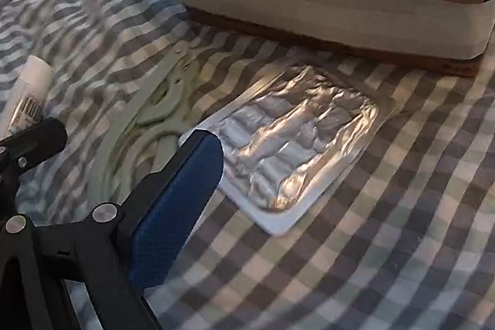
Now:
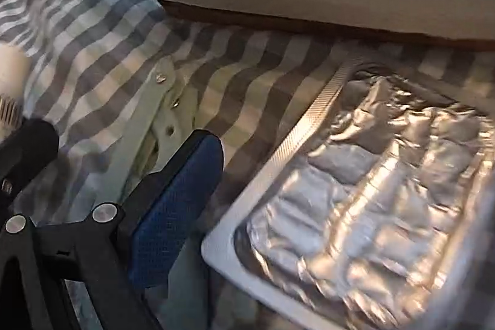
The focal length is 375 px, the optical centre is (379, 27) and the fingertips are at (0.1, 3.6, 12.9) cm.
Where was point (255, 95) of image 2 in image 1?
[235, 70]
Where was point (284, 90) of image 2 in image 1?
[252, 69]
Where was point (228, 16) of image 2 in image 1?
[226, 21]
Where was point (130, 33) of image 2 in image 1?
[161, 25]
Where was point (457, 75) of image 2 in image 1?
[362, 74]
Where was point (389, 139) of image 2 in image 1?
[303, 99]
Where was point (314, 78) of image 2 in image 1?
[272, 64]
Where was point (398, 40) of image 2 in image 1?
[328, 48]
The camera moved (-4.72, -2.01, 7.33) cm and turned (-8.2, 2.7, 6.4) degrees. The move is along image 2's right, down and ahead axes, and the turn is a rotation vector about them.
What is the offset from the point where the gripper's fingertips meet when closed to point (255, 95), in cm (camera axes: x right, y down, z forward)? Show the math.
Match in image 1: (235, 70)
Lens distortion: small
Without the rotation = (235, 70) rotated by (8.2, -2.7, -6.4) degrees = (219, 33)
Shift in y = 33 - 95 = -62 px
Pixels from centre = 33 - 27 = 6 px
Depth = (focal length * move down - pixels from centre * move ahead) / shift = (375 * (-2.01) - 6 * 7.33) / (-62) = (-753.75 - 43.98) / (-62) = -797.73 / (-62) = 12.9 cm
Right of the camera ~ -4.5 cm
Down from the camera ~ 2.5 cm
Offset = (right, down, depth) - fingertips = (-4.5, 2.5, 12.9) - (0.1, 3.6, 12.9) = (-4.6, -1.1, 0.0) cm
Between the fingers? maybe
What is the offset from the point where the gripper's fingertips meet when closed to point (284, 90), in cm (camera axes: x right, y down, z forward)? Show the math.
Match in image 1: (252, 69)
Lens distortion: small
Without the rotation = (252, 69) rotated by (8.2, -2.7, -6.4) degrees = (236, 30)
Shift in y = 30 - 90 = -60 px
Pixels from centre = 30 - 27 = 3 px
Depth = (focal length * move down - pixels from centre * move ahead) / shift = (375 * (-2.01) - 3 * 7.33) / (-60) = (-753.75 - 21.99) / (-60) = -775.74 / (-60) = 12.9 cm
Right of the camera = (x - centre x) * depth / focal length = (284 - 379) * 12.9 / 375 = -3.3 cm
Down from the camera = (y - centre y) * depth / focal length = (90 - 27) * 12.9 / 375 = 2.2 cm
Offset = (right, down, depth) - fingertips = (-3.3, 2.2, 12.9) - (0.1, 3.6, 12.9) = (-3.4, -1.4, 0.0) cm
Between the fingers? maybe
